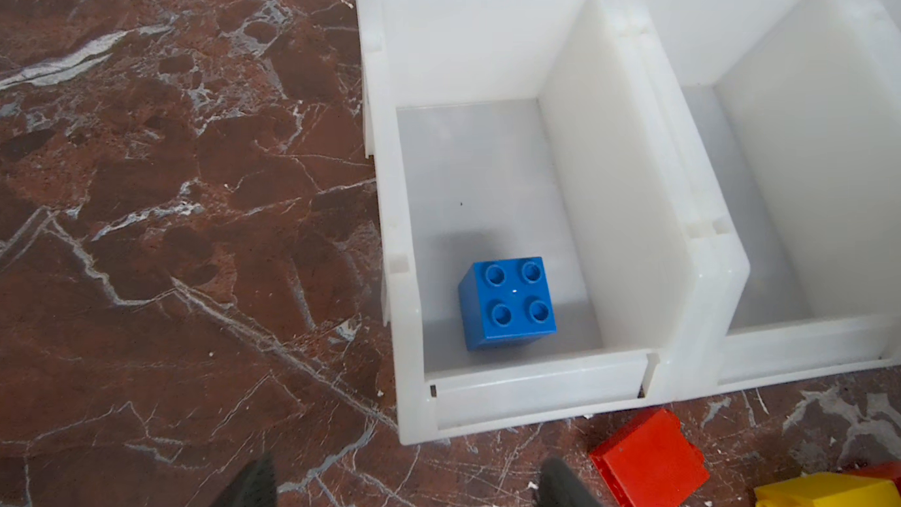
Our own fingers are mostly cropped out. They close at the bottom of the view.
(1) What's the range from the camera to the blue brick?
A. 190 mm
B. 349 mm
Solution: A. 190 mm
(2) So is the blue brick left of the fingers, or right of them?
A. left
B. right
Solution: B. right
